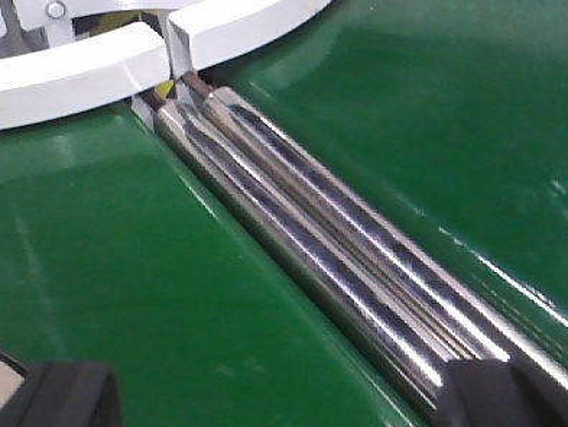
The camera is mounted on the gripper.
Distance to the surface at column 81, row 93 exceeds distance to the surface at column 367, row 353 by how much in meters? 0.13 metres
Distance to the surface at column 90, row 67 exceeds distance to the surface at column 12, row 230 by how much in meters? 0.07 metres
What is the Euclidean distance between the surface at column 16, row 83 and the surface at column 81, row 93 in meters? 0.04 metres
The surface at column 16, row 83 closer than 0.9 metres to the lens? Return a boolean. True
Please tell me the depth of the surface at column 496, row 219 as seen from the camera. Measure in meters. 0.44 metres
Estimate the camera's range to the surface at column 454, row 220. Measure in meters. 0.44 metres
